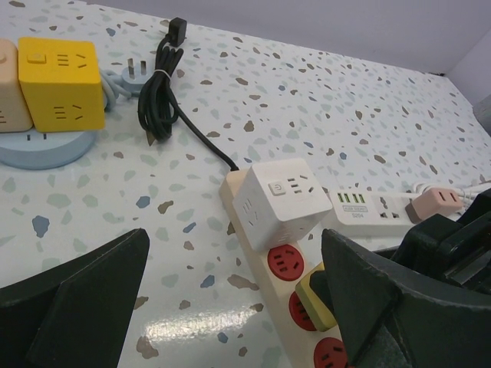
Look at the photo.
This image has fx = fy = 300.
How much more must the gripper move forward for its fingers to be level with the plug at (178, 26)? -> 15.7 inches
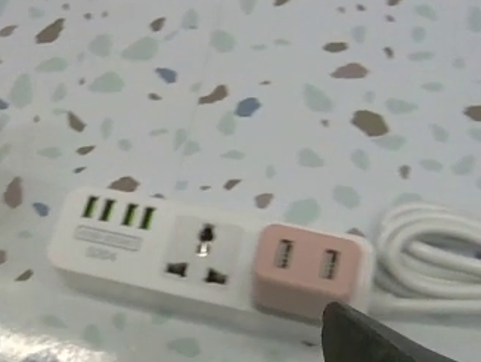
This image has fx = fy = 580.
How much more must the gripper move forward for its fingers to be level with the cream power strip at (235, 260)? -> 3.6 inches
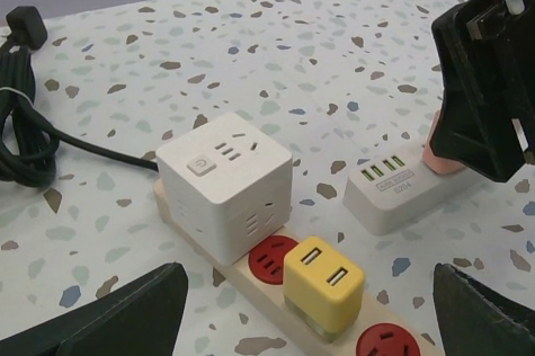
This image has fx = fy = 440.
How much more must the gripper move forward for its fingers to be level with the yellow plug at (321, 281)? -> 1.4 inches
